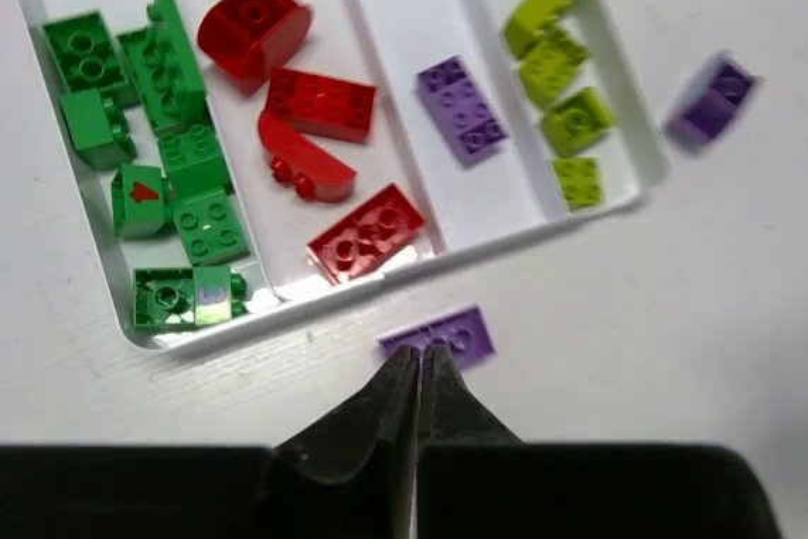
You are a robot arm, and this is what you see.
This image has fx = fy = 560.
Prompt: If you sort the purple lego at <463, 116> and the red lego at <252, 31> by negative x ascending, which is at index 0, the red lego at <252, 31> or the purple lego at <463, 116>?
A) the red lego
B) the purple lego
Response: B

Prompt: In the camera's view, should the gripper head right or left to get from the purple lego at <463, 116> to the red lego at <252, 31>?
A) right
B) left
Response: B

Prompt: To hide the purple brick at <712, 102>, which half of the photo should you cover, the right or left?
A) right
B) left
Response: A

Prompt: Does the purple brick at <712, 102> fall inside the left half of the frame?
A) no
B) yes
Response: A

